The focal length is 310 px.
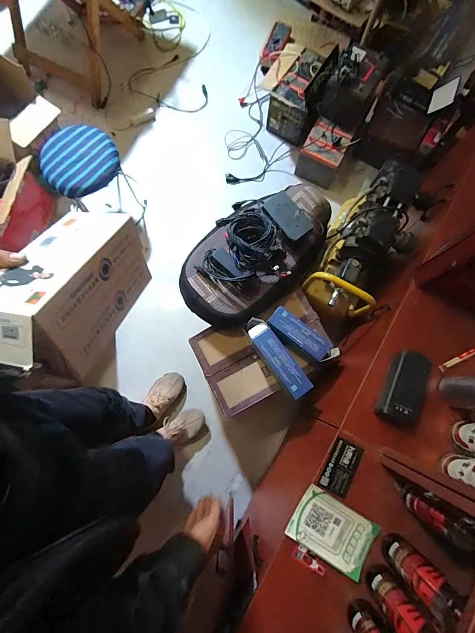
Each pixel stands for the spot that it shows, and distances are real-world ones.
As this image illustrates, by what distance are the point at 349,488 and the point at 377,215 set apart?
751 millimetres

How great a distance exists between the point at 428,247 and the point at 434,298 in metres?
0.32

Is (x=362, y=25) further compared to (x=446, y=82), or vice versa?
(x=362, y=25)

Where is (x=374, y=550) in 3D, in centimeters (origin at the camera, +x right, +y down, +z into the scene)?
(29.7, 50.5, 66.9)

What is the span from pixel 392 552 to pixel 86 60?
2.17m

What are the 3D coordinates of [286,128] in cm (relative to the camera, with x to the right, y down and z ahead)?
(23.0, -88.0, 145.2)

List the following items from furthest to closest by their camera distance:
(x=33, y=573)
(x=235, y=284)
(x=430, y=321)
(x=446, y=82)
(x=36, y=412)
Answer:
(x=446, y=82) > (x=235, y=284) > (x=430, y=321) > (x=36, y=412) > (x=33, y=573)

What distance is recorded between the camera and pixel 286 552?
2.220 feet

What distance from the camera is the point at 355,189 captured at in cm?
152.7

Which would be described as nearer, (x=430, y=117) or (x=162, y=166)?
(x=430, y=117)

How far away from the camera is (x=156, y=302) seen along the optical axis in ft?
4.78

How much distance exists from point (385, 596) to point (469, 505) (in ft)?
0.97

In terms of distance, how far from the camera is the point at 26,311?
350 mm

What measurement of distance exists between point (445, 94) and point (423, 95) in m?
0.08

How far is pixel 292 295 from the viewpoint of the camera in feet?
3.55

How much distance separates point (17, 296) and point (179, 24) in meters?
1.98

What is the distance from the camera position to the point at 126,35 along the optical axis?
1.55 metres

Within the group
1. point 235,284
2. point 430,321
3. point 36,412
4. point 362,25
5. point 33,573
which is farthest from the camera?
point 362,25

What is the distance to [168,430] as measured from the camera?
1158 mm

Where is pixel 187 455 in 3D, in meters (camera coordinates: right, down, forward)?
(-0.201, 0.562, 1.256)

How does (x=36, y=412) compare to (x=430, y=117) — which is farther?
(x=430, y=117)

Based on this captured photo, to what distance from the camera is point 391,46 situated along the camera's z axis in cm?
135.3

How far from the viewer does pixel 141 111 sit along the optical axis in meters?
1.54
